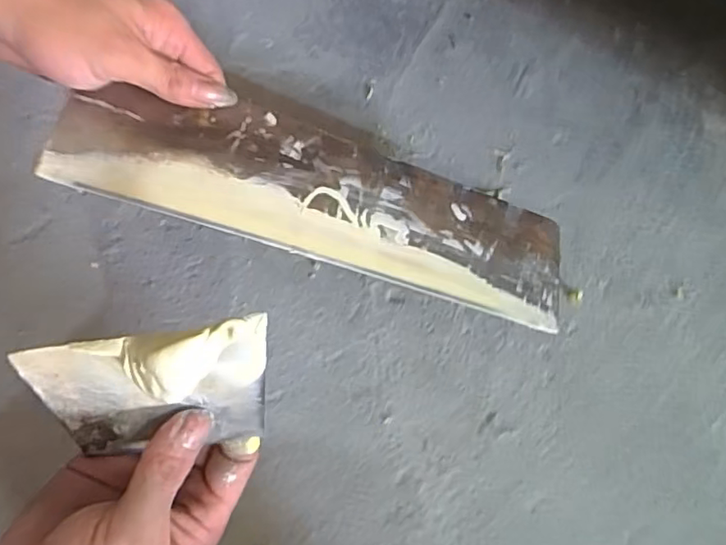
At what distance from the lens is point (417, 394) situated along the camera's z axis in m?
0.433

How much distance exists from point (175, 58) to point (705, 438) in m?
0.444

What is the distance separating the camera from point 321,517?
0.393 m

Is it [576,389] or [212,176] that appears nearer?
[212,176]

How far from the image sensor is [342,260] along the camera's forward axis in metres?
0.351

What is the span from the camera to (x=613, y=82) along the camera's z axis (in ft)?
1.864

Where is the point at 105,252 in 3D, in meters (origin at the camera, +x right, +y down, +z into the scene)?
(-0.208, -0.016, 0.468)

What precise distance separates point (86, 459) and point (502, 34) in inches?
20.96

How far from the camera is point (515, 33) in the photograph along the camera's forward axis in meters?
0.594

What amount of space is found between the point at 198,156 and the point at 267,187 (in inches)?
1.69

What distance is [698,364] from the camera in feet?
1.474

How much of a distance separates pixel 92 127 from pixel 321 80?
282 millimetres

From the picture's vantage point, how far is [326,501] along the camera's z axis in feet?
1.303

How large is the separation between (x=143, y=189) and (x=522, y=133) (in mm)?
360

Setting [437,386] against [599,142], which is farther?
[599,142]

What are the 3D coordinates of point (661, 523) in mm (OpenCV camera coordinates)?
(205, 172, 398)

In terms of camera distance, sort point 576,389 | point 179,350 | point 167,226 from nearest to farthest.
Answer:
point 179,350, point 576,389, point 167,226

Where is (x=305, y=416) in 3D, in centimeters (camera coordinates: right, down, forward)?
(-4.2, 10.5, 42.2)

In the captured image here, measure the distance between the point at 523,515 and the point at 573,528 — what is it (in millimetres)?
33

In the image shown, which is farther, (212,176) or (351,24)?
(351,24)

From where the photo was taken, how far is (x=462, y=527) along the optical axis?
0.394 metres

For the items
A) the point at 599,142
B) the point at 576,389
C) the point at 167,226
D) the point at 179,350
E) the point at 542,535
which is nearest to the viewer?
the point at 179,350

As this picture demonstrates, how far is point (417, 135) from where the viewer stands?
0.533 m
